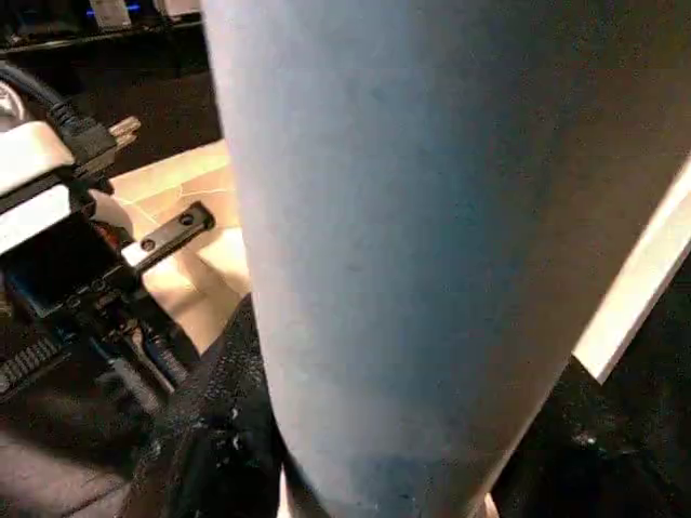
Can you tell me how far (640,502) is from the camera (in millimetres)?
61

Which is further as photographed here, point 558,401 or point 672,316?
point 672,316

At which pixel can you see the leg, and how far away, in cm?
(412, 216), 4.3 cm

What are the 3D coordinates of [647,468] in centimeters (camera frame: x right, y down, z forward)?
(4.6, 3.2, 6.5)

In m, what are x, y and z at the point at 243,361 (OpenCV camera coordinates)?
(-0.020, 0.020, 0.083)

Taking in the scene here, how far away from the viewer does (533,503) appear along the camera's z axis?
7.4 centimetres

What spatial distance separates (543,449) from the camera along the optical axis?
73 mm

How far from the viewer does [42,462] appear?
0.643 feet

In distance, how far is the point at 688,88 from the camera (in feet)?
0.121

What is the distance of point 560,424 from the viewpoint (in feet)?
0.239

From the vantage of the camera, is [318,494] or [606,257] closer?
[606,257]

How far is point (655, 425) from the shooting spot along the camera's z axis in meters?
0.196

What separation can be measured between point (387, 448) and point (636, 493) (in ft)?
0.121

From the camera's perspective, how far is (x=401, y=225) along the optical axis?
1.73 inches

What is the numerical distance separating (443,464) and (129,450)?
0.609ft

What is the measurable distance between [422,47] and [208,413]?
0.064 metres

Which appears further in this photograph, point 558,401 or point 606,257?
point 558,401
